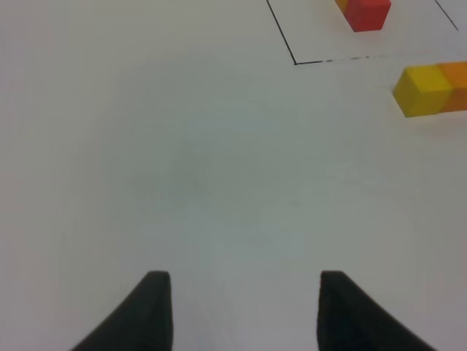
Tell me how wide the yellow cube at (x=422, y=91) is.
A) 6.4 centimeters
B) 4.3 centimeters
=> A
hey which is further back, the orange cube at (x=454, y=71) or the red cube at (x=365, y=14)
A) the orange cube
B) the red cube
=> B
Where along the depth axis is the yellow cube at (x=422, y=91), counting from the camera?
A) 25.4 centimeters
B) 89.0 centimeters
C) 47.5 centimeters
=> C
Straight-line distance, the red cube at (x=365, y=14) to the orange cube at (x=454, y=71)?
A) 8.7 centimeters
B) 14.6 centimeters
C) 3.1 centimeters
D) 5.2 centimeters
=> B
